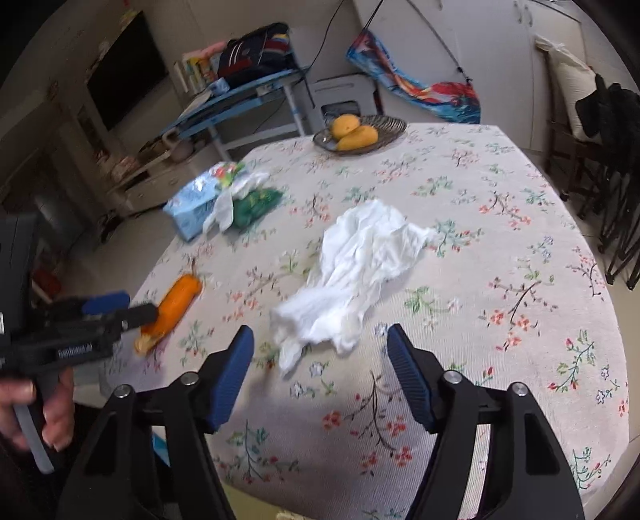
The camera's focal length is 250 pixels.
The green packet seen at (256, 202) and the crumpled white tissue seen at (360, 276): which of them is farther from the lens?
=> the green packet
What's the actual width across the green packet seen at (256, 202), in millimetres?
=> 31 mm
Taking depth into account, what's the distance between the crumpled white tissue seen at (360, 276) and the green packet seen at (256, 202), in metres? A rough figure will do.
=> 0.16 m
